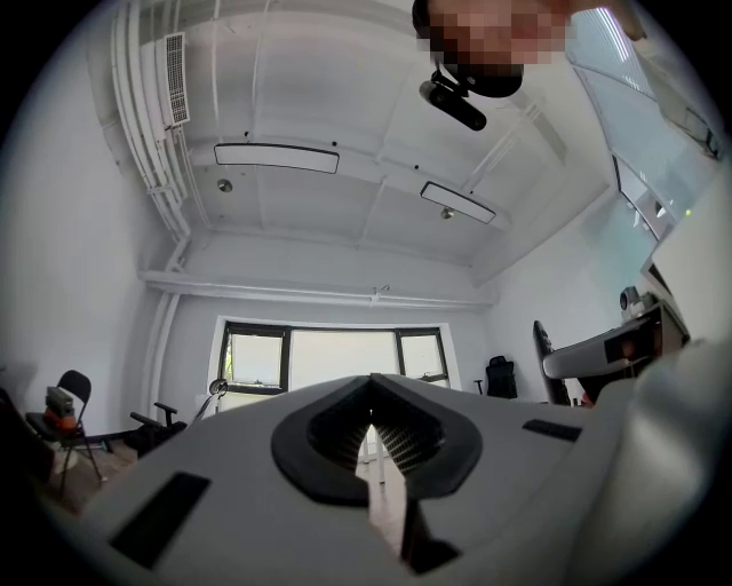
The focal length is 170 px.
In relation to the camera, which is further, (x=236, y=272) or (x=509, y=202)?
(x=509, y=202)

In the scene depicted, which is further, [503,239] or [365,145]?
[503,239]

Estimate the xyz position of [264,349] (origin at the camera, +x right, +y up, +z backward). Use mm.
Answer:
(-1467, -829, -2191)

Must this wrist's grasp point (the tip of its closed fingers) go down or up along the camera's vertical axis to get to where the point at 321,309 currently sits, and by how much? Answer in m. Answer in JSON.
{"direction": "down", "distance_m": 0.187}

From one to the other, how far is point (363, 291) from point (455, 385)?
217.8 centimetres

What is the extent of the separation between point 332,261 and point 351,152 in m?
1.483

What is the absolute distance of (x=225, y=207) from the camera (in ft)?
6.590

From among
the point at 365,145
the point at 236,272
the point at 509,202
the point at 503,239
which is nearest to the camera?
the point at 365,145

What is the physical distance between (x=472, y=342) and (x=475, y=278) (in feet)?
4.639

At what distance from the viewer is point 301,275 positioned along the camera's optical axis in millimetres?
2273

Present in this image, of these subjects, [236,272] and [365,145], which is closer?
[365,145]

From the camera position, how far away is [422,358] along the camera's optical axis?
8.877ft

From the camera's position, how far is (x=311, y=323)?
217.0 centimetres

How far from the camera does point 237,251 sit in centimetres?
212.1

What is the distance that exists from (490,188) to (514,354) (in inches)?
111.23

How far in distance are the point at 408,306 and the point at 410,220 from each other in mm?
1385

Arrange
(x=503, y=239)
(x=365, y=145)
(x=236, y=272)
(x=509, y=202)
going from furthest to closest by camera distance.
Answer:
(x=503, y=239) > (x=509, y=202) > (x=236, y=272) > (x=365, y=145)

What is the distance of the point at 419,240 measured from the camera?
119.74 inches

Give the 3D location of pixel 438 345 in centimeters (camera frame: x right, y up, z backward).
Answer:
(127.3, -95.5, -289.0)

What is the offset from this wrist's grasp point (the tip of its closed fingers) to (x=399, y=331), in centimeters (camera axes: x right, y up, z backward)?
(52.1, -59.6, -265.2)

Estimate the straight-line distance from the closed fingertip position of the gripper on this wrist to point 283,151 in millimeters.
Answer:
1813

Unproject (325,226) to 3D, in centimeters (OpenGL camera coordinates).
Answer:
(-66.7, 104.6, -260.1)

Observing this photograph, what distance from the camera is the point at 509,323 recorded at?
8.517 ft

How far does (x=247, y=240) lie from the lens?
224.7 centimetres

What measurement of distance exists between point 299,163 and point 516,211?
3.655 metres

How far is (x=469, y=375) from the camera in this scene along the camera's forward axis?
8.086 feet

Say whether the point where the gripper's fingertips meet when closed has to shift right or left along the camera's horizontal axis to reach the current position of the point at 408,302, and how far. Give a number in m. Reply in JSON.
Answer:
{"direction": "right", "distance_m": 0.573}
